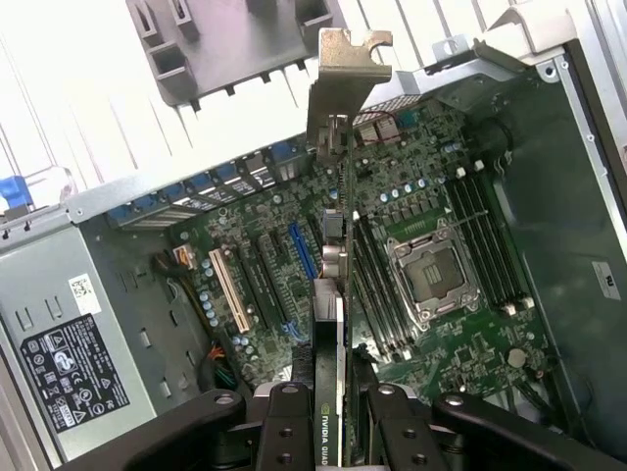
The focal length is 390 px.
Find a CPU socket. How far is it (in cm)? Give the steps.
Position in the image: (434, 275)
Edge pixels: (419, 237), (448, 312)
Size in pixels = sqrt((448 - 419)^2 + (312 - 237)^2) = 80 px
Actual size: about 8.3 cm
Distance from the camera = focal length * actual size / size in pixels = 390 * 8.3 / 80 = 40.5 cm
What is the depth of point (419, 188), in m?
0.394
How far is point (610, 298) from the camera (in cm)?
29.4
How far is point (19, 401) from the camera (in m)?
0.243
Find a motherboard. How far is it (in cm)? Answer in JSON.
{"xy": [447, 321], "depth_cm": 39.9}
